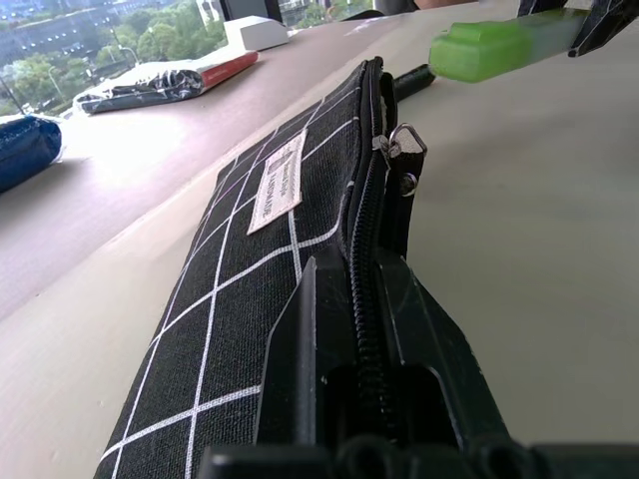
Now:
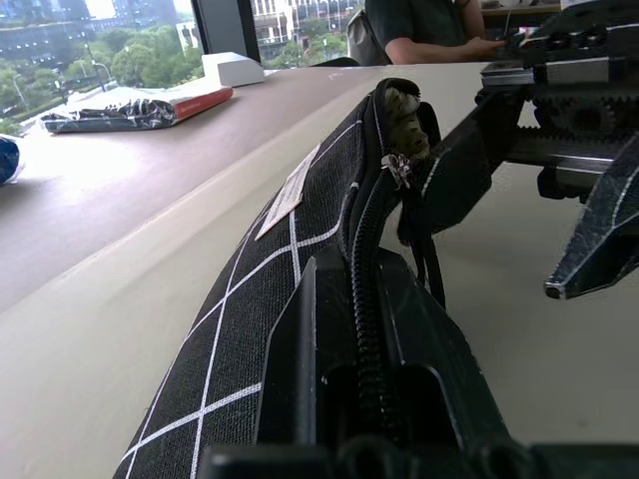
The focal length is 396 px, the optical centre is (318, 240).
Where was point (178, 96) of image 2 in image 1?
[204, 64]
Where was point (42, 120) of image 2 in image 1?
[78, 101]
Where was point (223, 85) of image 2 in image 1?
[247, 49]
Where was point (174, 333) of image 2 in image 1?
hidden
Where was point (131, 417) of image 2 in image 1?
hidden
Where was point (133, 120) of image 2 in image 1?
[163, 92]
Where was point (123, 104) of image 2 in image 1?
[152, 77]
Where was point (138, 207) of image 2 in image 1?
[175, 173]
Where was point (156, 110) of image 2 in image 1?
[184, 80]
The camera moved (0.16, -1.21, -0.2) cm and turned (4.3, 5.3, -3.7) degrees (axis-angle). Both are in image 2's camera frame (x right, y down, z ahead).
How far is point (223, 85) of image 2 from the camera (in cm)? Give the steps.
Same point in image 1: (247, 49)
Lens distortion: small
Corrected for the turn = (247, 49) rotated by (-4.3, -5.3, 3.7) degrees = (223, 76)
Disparity in y = 76 - 85 = -9 px, too small to triangulate
Estimated depth ~ 57.5 cm
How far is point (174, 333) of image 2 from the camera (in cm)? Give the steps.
Same point in image 1: hidden, so can't triangulate
Estimated depth ~ 18.4 cm
